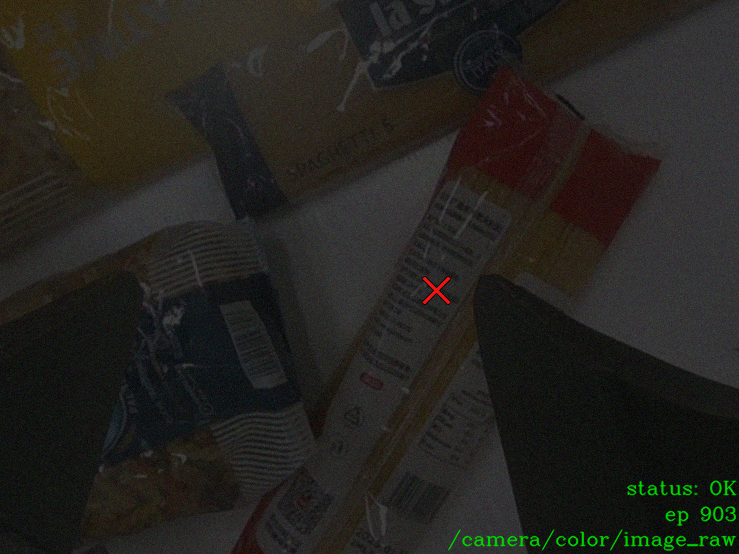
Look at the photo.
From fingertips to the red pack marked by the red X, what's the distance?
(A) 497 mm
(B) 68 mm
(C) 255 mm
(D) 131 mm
D
